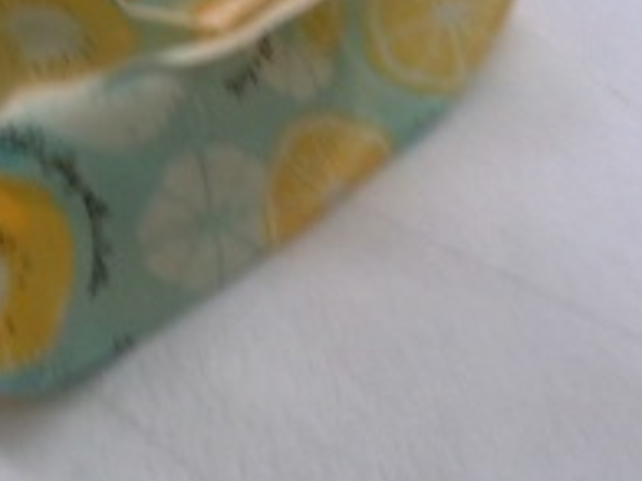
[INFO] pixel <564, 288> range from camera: 0.193 meters
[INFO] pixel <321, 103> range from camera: 0.207 meters
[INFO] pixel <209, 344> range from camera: 0.188 meters
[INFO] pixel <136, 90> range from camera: 0.165 meters
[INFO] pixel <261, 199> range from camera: 0.200 meters
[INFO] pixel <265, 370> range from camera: 0.182 meters
